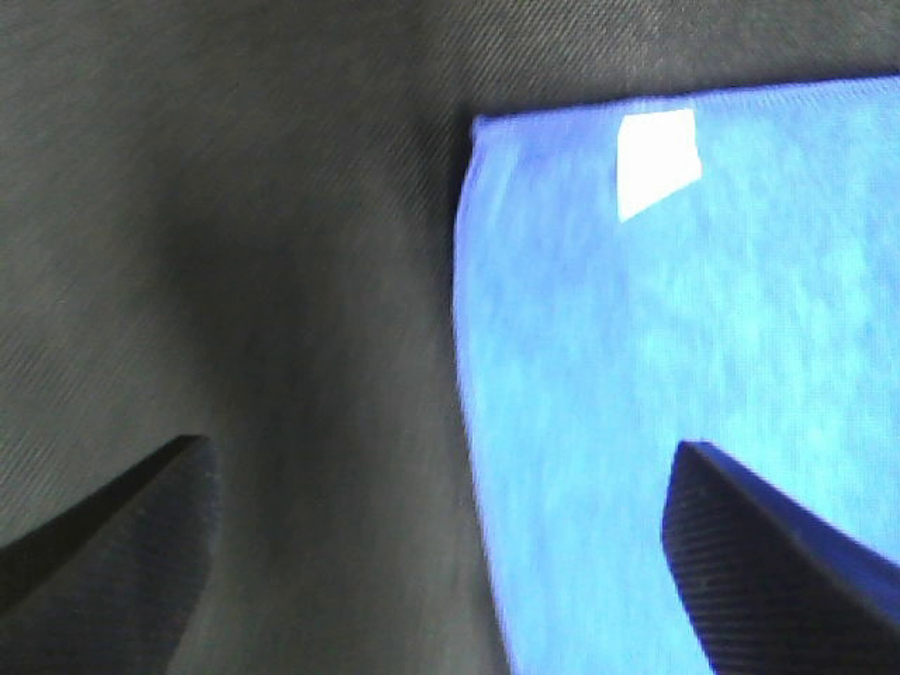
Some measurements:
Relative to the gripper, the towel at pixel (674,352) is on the right.
